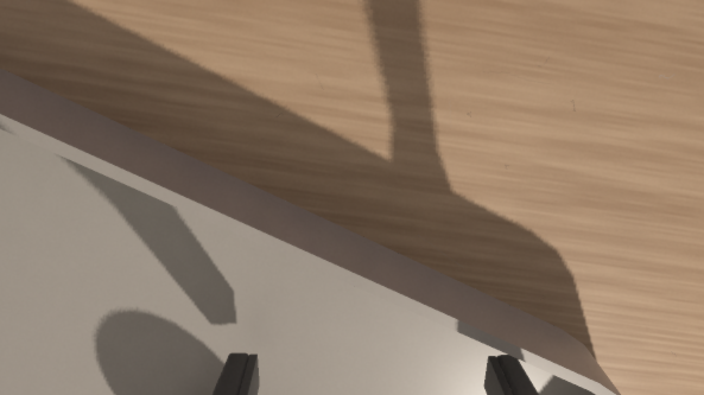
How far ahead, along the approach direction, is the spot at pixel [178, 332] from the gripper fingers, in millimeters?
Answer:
11 millimeters
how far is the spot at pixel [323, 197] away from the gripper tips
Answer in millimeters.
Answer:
55 millimeters
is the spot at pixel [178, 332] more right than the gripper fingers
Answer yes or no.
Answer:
No
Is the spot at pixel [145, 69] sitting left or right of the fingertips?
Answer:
Left
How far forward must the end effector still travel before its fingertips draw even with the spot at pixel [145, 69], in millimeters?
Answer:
14 millimeters
